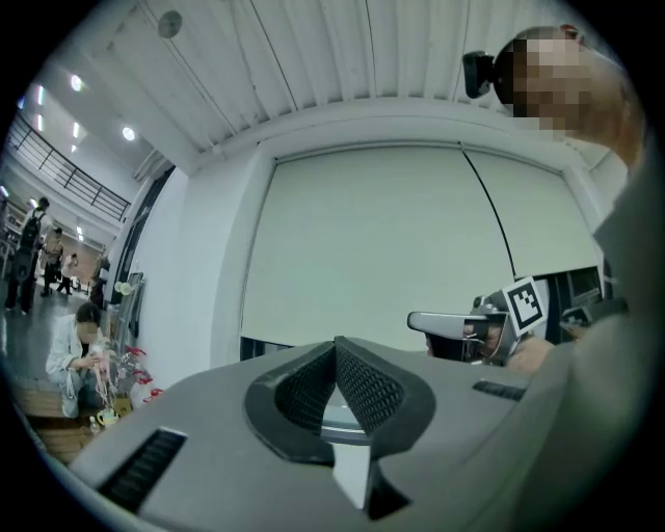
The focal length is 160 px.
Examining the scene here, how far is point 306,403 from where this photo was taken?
0.065m

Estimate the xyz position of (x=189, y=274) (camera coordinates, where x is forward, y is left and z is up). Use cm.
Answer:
(84.9, 97.2, -7.6)

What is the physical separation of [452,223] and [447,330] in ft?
2.922

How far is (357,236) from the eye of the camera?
88.6 cm

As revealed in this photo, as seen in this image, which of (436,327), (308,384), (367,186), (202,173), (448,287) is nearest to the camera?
(308,384)

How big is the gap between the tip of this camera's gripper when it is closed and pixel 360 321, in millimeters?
699

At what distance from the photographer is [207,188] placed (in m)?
1.128

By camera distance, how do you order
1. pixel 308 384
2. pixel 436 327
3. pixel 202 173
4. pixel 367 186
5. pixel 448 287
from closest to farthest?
pixel 308 384
pixel 436 327
pixel 448 287
pixel 367 186
pixel 202 173

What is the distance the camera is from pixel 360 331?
73.8 cm

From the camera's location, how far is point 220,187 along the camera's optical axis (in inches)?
41.65

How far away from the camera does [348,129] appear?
100.9 centimetres

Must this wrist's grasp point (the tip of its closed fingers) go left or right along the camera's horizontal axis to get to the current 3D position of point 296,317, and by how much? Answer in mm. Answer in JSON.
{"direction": "left", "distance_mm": 207}

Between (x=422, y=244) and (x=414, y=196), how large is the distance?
0.331 metres

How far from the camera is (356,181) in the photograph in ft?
3.302

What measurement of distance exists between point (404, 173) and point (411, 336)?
1.031m

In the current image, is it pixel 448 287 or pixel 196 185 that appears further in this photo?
pixel 196 185

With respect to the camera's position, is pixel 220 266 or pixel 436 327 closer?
pixel 436 327

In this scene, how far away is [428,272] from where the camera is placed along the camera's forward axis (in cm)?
74.3

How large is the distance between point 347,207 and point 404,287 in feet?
1.934

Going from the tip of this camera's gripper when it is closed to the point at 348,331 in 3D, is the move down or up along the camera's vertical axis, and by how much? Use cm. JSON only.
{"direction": "down", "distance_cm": 29.1}

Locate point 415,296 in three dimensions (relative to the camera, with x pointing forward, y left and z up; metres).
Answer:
(0.726, -0.415, -0.166)

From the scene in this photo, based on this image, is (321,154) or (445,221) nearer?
(445,221)

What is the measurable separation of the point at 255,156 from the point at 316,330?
1401 millimetres

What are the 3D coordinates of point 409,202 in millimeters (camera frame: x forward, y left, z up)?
(878, -479, 383)

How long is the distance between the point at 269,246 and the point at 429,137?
151.3 centimetres

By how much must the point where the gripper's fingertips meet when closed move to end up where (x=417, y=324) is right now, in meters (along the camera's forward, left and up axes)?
(0.081, -0.107, -0.030)

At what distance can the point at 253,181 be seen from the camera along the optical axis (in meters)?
1.017
